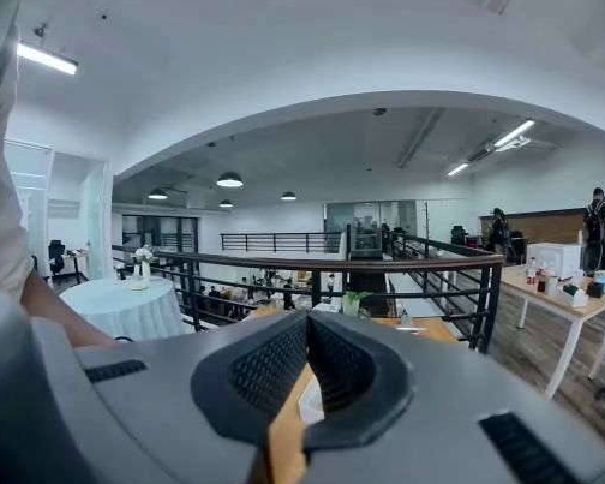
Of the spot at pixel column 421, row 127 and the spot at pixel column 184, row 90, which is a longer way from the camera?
spot at pixel column 421, row 127
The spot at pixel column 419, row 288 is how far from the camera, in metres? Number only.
2.8
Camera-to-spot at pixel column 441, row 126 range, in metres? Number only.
2.9
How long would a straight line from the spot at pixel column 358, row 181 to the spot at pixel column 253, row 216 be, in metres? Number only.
3.8
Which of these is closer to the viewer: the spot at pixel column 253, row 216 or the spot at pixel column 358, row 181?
spot at pixel column 358, row 181
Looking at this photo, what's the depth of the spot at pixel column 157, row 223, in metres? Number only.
5.9
